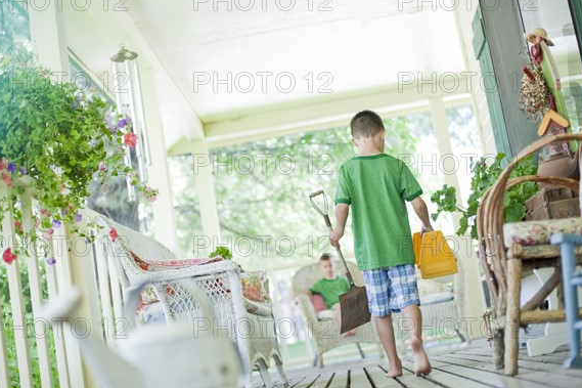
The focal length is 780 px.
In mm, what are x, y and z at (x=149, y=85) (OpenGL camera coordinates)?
(-1157, 889, -6416)

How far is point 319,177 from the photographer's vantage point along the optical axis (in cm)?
1162

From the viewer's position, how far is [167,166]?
637 cm

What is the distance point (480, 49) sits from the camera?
16.7 ft

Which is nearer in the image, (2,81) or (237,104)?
(2,81)

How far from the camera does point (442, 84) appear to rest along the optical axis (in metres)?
8.43

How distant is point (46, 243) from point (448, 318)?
457 centimetres

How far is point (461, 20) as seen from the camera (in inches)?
236

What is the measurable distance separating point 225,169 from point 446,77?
4424 millimetres

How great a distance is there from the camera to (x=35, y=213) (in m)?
3.25

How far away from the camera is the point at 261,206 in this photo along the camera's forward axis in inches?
471

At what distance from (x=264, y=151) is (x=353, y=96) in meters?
3.41

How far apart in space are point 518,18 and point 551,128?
41.6 inches

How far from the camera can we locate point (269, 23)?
243 inches

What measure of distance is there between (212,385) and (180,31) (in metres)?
4.91

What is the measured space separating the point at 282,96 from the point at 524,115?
13.2 feet

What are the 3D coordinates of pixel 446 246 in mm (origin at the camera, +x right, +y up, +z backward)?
(673, -226, -3385)

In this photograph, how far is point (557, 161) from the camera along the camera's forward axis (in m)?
3.43

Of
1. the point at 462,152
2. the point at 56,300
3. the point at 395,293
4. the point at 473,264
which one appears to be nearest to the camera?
the point at 56,300

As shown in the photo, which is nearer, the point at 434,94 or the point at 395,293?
the point at 395,293

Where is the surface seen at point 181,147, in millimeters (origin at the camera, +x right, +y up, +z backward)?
(-1232, 518, -8808)

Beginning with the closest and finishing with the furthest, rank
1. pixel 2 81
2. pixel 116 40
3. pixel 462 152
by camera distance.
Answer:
pixel 2 81 → pixel 116 40 → pixel 462 152

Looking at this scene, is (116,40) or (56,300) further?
(116,40)
